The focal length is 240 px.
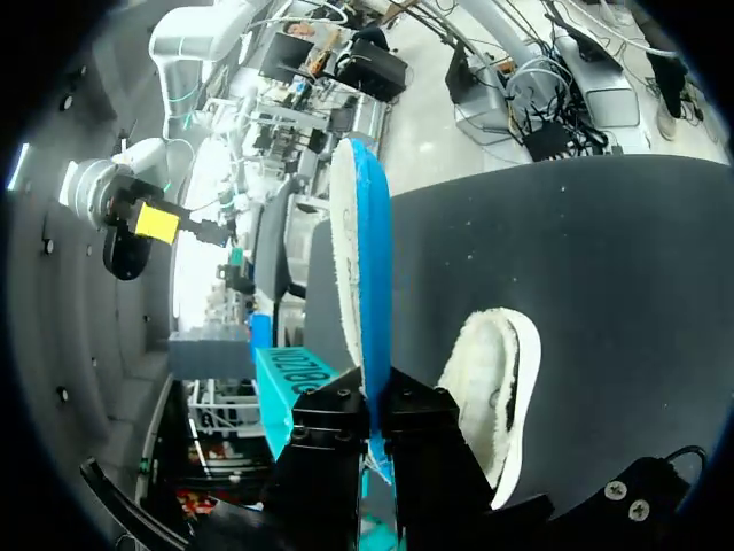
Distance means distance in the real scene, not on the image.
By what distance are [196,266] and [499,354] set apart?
5.738m

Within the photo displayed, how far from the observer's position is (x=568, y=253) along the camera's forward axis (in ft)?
0.564

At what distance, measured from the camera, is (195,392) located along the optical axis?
286.5 cm

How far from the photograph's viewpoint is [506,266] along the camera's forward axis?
230mm

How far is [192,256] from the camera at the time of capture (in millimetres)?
4170

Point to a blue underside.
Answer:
(361, 254)

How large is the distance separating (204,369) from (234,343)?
1.118 ft

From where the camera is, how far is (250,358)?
1.614 m

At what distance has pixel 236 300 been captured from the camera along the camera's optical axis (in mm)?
4905

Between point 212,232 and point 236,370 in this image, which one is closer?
point 212,232

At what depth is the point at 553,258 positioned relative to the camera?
18.5 cm

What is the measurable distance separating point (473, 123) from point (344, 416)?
106.6 centimetres

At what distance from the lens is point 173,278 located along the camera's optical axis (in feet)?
13.008

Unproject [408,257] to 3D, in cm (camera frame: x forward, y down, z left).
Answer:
(36.0, -3.8, -5.1)

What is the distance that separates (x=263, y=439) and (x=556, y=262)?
452.5 cm

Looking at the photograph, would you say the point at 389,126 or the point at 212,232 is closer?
the point at 212,232

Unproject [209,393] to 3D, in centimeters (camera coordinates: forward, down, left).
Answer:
(309.8, 187.0, 281.3)

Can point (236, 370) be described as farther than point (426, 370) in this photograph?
Yes
